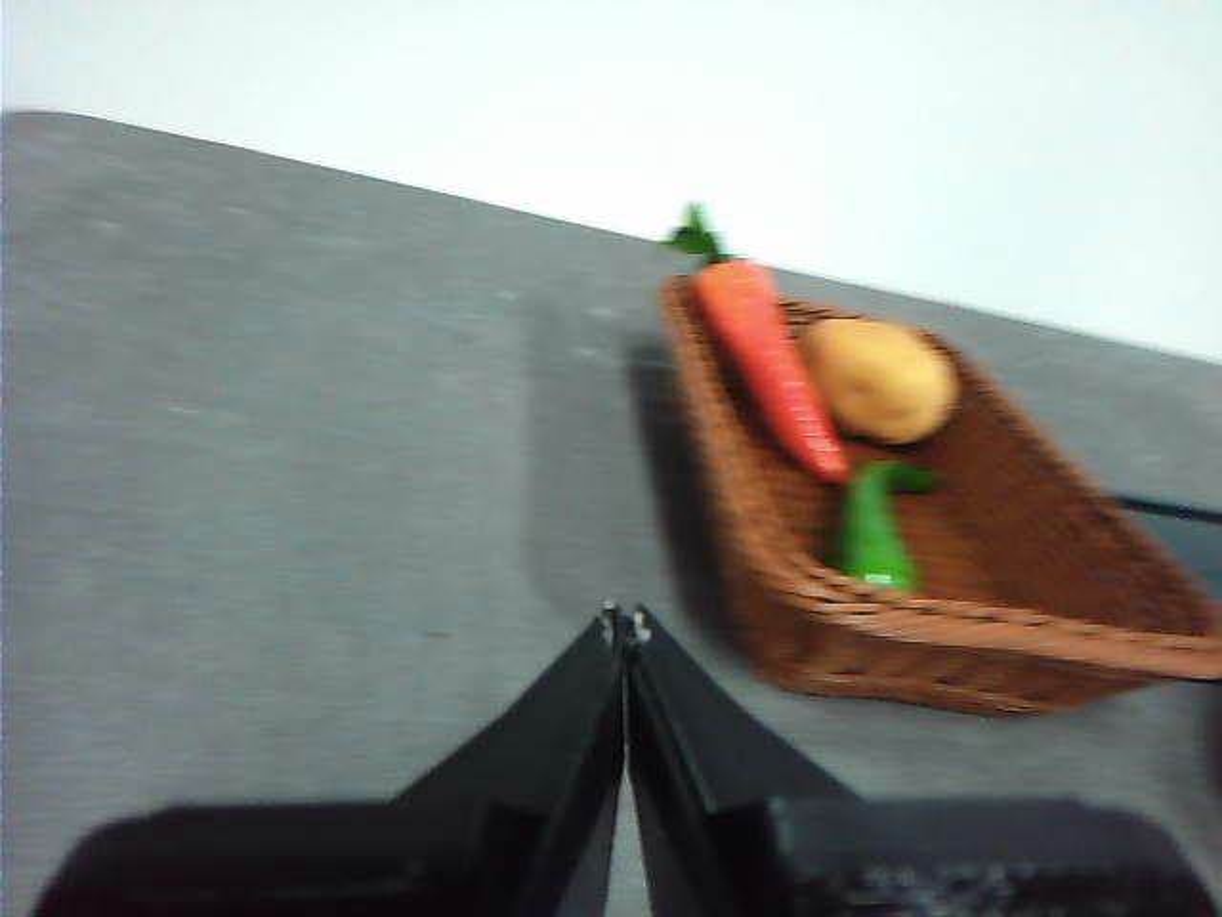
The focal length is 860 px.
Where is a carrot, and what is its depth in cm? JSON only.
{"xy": [736, 291], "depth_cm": 46.3}
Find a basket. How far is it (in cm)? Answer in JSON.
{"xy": [982, 635], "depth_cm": 27.6}
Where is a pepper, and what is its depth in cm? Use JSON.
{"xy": [875, 558], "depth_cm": 33.7}
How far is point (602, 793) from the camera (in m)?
0.105
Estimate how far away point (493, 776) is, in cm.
8.2
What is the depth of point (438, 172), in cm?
71.6
